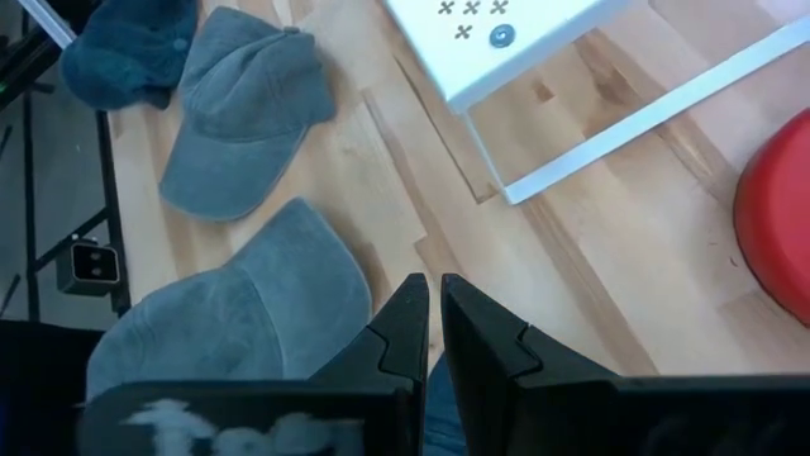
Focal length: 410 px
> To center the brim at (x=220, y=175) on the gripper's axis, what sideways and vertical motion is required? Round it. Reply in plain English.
You'd move 18 centimeters left and 4 centimeters down.
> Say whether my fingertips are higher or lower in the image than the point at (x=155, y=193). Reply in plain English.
In the image, the fingertips appear lower than the point at (x=155, y=193).
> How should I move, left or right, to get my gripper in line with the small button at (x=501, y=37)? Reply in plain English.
For the small button at (x=501, y=37), it's right.
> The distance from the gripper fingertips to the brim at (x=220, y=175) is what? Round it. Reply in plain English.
My estimate: 34 centimeters.
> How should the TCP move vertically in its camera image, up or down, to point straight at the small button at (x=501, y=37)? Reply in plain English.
Needs to go up.
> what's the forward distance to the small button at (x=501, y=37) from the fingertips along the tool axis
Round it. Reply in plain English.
Approx. 7 centimeters.
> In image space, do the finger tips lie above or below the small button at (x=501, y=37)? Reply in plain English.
In the image, the finger tips are below the small button at (x=501, y=37).
